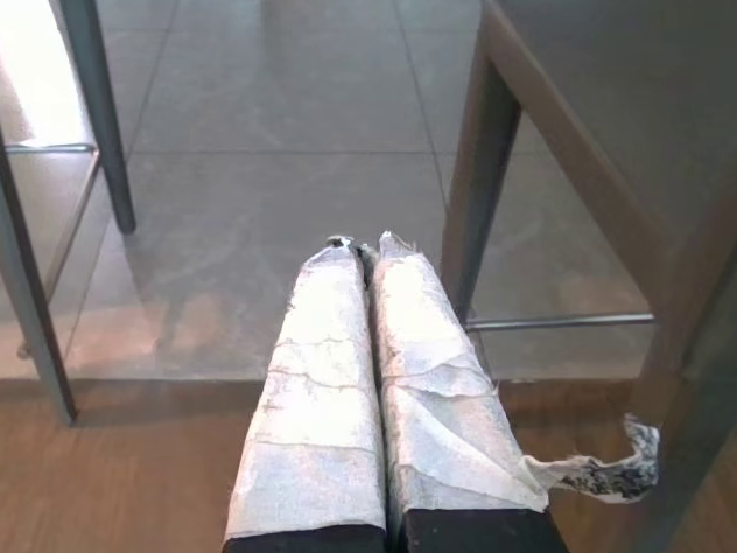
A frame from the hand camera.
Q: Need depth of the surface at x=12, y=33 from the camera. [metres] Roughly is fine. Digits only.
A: 1.9
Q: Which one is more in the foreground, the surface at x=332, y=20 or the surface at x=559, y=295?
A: surface at x=559, y=295
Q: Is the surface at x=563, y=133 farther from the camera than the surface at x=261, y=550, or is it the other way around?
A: surface at x=563, y=133
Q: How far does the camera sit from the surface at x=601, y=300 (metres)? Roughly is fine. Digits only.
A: 1.2
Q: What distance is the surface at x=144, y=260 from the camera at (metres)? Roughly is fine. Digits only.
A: 1.2
